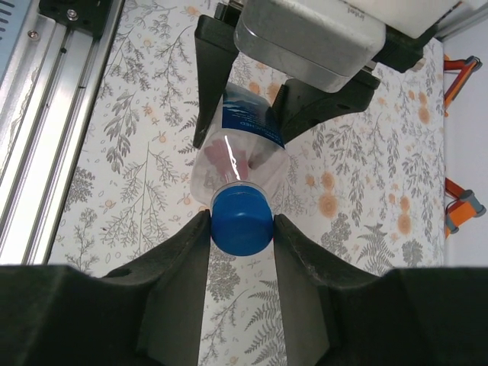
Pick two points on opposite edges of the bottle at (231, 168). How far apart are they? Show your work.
Real size ~ 5.2 cm
Edge pixels: (195, 161), (282, 179)
Size in pixels = sqrt((282 - 195)**2 + (179 - 161)**2) = 89 px
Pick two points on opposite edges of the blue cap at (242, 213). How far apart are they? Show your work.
Real size ~ 3.5 cm
Edge pixels: (242, 185), (242, 255)
Size in pixels = 255 - 185 = 70 px
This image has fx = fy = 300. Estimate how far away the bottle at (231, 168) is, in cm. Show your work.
Distance = focal length * real size / size in pixels = 300 * 5.2 / 89 = 17.5 cm
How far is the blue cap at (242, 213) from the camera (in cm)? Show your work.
Distance = focal length * real size / size in pixels = 300 * 3.5 / 70 = 15.0 cm
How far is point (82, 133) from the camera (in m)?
0.360
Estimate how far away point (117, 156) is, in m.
0.373
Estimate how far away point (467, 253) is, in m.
0.626
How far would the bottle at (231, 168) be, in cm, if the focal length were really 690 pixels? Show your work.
Distance = focal length * real size / size in pixels = 690 * 5.2 / 89 = 40.3 cm
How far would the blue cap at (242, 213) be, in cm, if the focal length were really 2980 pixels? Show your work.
Distance = focal length * real size / size in pixels = 2980 * 3.5 / 70 = 149.0 cm
